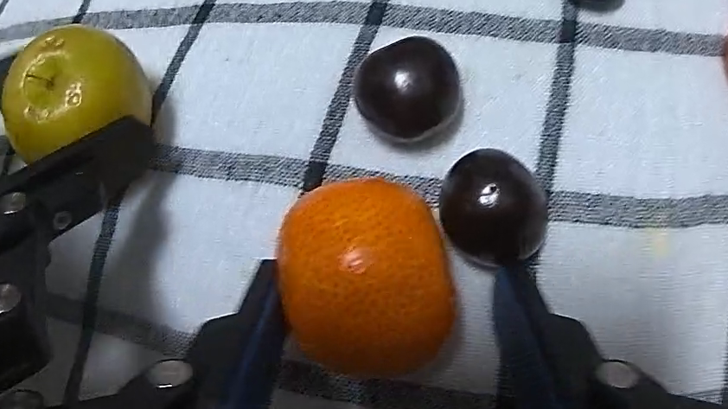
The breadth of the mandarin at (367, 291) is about 34 mm.
